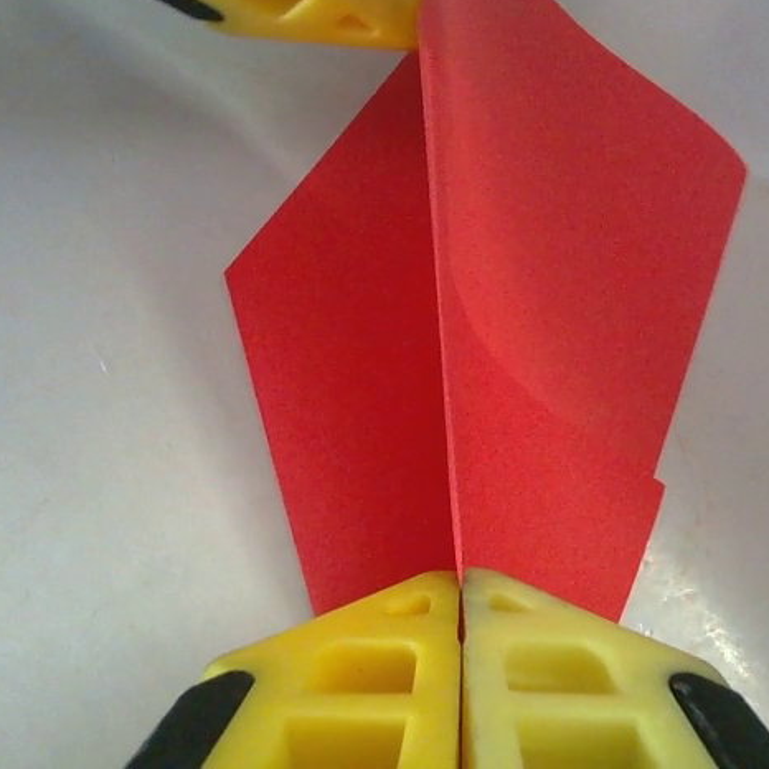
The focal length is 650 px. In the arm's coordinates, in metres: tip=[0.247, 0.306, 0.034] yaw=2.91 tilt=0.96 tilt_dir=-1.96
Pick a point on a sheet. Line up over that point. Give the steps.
Sheet: at (563, 291)
Where the gripper would land: (430, 621)
Error right in the picture ≈ 0.027 m
Error up in the picture ≈ 0.071 m
Picture right, in the arm's axes = (cos(yaw), sin(yaw)) = (cos(2.91), sin(2.91)) = (-0.973, 0.230)
Picture up, in the arm's axes = (-sin(yaw), cos(yaw)) = (-0.230, -0.973)
Move = error right × picture right + error up × picture up = 0.027 × (-0.973, 0.230) + 0.071 × (-0.230, -0.973) = (-0.043, -0.063) m
New position = tip + move = (0.247, 0.306) + (-0.043, -0.063) = (0.204, 0.243) m
Distance to move = √((-0.043)² + (-0.063)²) = 0.076 m
Lined up before the move (within 0.02 m)? 0.076 ≥ 0.02, so no
